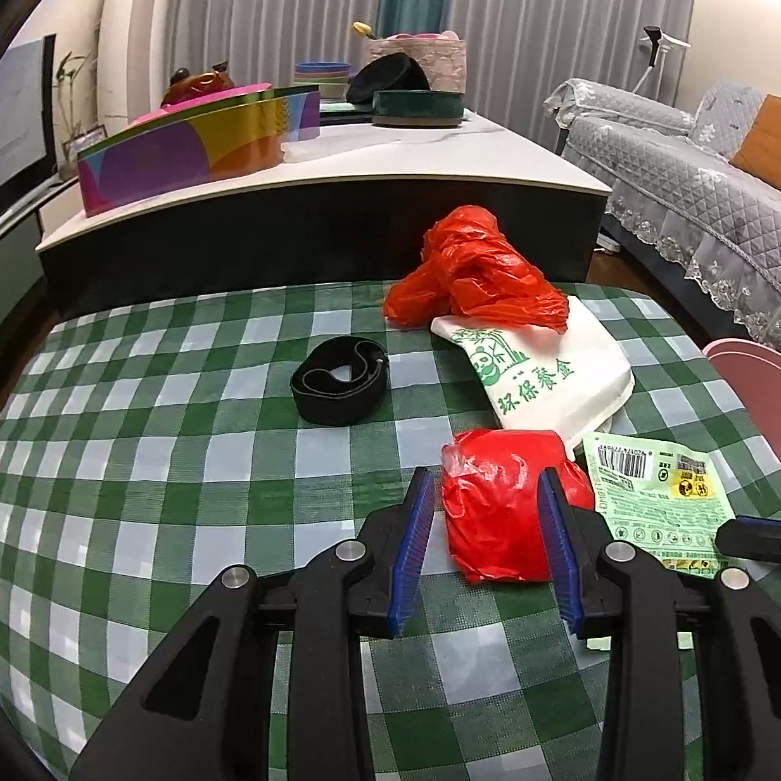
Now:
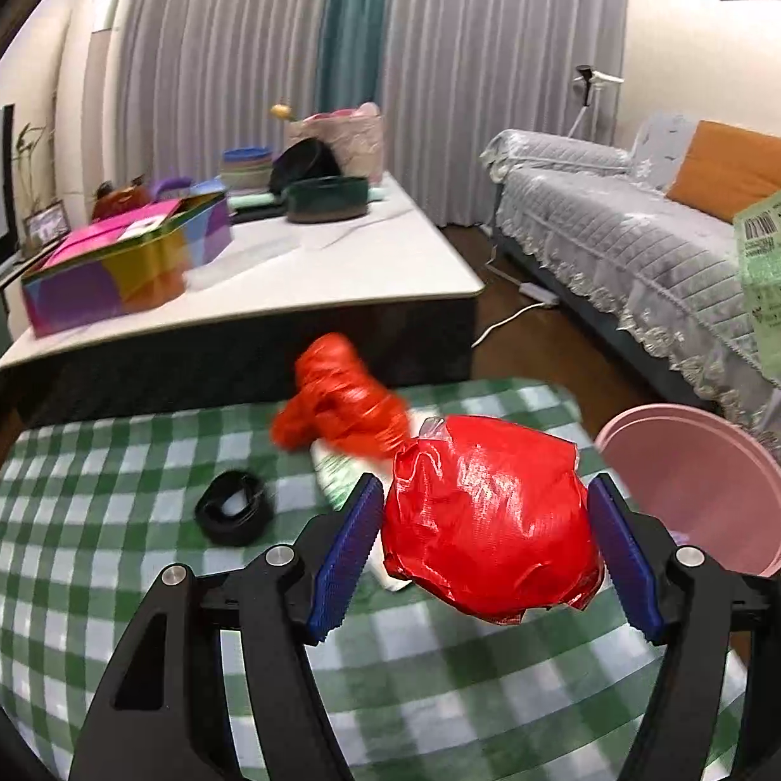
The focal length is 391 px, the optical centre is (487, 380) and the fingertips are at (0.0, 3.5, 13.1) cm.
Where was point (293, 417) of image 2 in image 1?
[416, 287]
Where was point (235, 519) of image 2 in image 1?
[346, 388]
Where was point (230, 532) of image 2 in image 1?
[336, 404]
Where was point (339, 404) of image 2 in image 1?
[488, 268]
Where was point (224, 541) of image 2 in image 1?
[324, 419]
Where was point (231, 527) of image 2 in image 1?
[344, 397]
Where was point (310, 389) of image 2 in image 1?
[449, 253]
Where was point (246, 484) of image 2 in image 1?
[361, 352]
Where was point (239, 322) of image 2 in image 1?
[352, 185]
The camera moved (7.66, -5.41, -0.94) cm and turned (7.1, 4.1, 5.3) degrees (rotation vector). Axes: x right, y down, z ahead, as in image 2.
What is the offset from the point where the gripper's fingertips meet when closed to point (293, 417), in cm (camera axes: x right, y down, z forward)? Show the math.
Match in image 1: (416, 287)
Lens distortion: too large to triangulate
Depth by eye ≈ 27.2 cm
Right of the camera ≈ -14.9 cm
Down from the camera ≈ 2.8 cm
Offset = (right, down, depth) - fingertips = (-14.9, 2.8, 27.2) - (0.0, 3.5, 13.1) = (-14.9, -0.7, 14.1) cm
Between the fingers? no
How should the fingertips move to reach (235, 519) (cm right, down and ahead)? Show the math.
Match in image 1: (346, 388)
Lens distortion: too large to triangulate
Depth by eye ≈ 20.5 cm
Right of the camera ≈ -16.5 cm
Down from the camera ≈ 9.1 cm
Offset = (right, down, depth) - fingertips = (-16.5, 9.1, 20.5) - (0.0, 3.5, 13.1) = (-16.5, 5.6, 7.4) cm
Between the fingers? no
